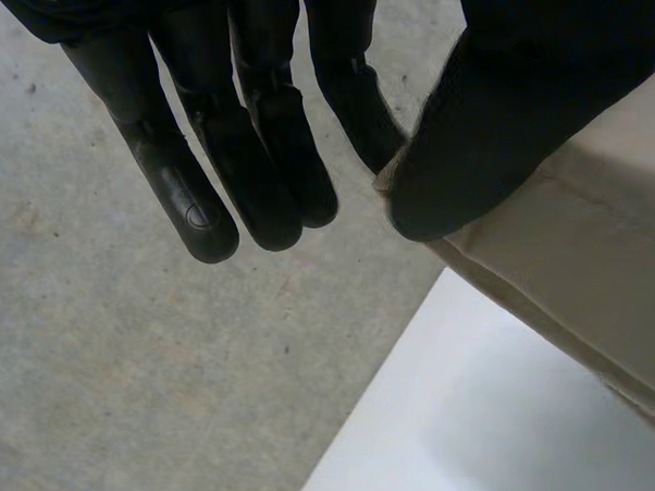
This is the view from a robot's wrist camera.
depth from camera for point (293, 428)
The image puts point (293, 428) at a depth of 469 millimetres.
I want to know how far point (164, 220) is from point (34, 58).
Point (34, 58) lies at a distance from point (164, 220) of about 224 millimetres.
what is distance of point (460, 335) to the camera
Relative to the camera, point (460, 335) sits at a depth of 387 millimetres.
Which object has the greater depth, point (485, 389) or point (34, 58)?
Of point (485, 389) and point (34, 58), the camera is farther from point (34, 58).
